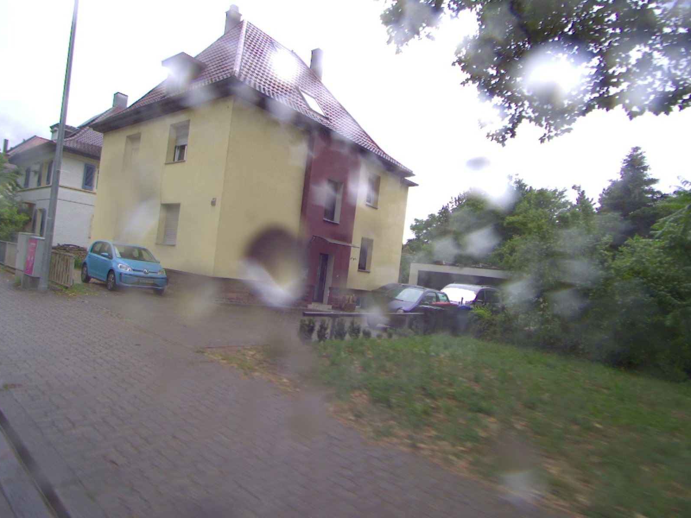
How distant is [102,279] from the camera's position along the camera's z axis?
13.0 metres

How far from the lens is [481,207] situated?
40.6 meters

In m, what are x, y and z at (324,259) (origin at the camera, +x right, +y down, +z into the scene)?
(-0.92, 0.01, 17.92)

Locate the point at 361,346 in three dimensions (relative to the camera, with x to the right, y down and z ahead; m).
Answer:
(0.29, 1.55, 7.84)

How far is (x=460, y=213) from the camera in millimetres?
43893

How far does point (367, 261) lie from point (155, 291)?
10263 mm

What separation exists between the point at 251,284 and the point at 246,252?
1.13 metres

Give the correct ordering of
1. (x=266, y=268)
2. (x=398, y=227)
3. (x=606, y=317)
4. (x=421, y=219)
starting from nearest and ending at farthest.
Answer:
1. (x=606, y=317)
2. (x=266, y=268)
3. (x=398, y=227)
4. (x=421, y=219)

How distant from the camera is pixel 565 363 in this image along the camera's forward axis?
29.1 feet

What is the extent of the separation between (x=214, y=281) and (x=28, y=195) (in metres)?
22.9

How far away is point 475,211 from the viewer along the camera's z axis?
43254 mm

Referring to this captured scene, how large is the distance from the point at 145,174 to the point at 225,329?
36.6ft

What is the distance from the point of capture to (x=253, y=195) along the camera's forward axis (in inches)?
579

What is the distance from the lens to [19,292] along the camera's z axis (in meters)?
10.2

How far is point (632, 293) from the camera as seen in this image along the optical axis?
9884mm

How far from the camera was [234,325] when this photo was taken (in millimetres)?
9484

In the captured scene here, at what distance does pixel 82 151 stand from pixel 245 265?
658 inches

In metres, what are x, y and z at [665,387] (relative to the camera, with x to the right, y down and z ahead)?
(5.54, 2.15, 7.58)

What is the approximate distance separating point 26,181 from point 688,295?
1425 inches

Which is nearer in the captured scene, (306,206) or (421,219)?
(306,206)

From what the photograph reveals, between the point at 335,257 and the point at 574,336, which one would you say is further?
the point at 335,257

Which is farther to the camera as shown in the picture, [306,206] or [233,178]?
[306,206]

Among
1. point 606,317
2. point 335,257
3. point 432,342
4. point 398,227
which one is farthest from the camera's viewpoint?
point 398,227
